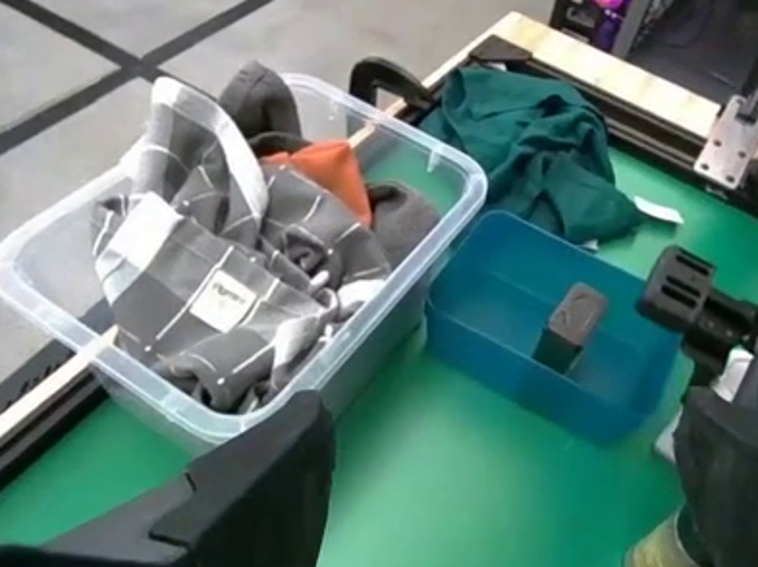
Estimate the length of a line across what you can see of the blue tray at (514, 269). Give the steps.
Actual span ≈ 13.7 cm
Opposite edges: (516, 400), (592, 254)
Apparent span = √((592 − 516)² + (400 − 254)²) = 165 px
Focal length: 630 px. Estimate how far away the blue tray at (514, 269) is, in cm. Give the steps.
Distance = focal length × actual span / apparent span = 630 × 13.7 / 165 = 52.3 cm
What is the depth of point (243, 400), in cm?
31.9
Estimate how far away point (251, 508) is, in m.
0.070
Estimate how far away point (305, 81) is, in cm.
45.3
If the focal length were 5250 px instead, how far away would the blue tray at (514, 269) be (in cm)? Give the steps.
Distance = focal length × actual span / apparent span = 5250 × 13.7 / 165 = 435.9 cm
